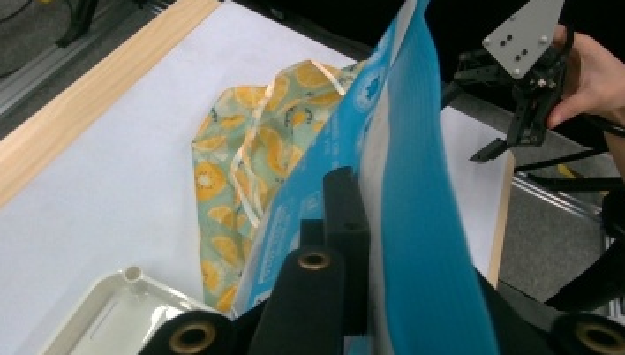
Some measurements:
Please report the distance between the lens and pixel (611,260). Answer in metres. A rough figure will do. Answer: 0.60 metres
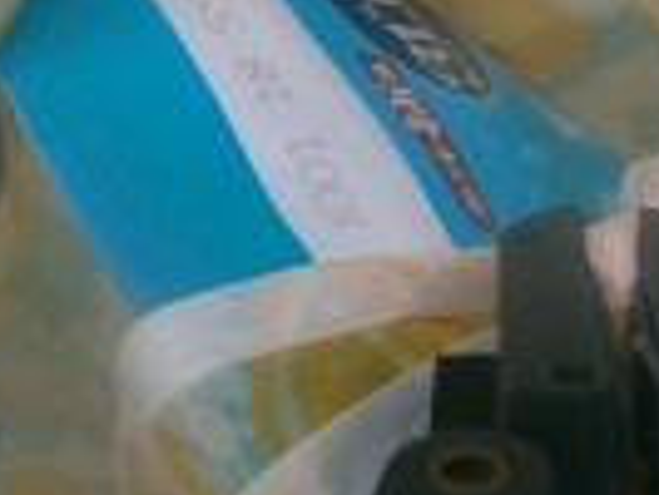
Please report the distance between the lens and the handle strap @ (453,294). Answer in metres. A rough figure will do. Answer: 0.10 metres
